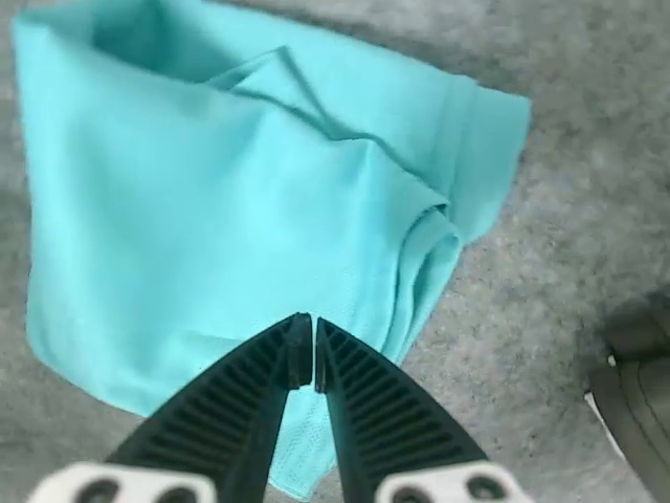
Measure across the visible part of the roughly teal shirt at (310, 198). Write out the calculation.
True size ≈ 18.3 cm
Endpoints: (32, 211), (508, 189)
Size in pixels = √((508 − 32)² + (211 − 189)²) = 477 px
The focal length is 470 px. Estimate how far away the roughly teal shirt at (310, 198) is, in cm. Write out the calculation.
Distance from the camera = focal length × true size / size in pixels = 470 × 18.3 / 477 = 18.0 cm
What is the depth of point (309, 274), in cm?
19.7
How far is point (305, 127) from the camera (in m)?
0.174
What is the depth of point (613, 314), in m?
0.211
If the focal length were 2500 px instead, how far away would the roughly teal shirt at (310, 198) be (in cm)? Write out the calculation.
Distance from the camera = focal length × true size / size in pixels = 2500 × 18.3 / 477 = 95.9 cm
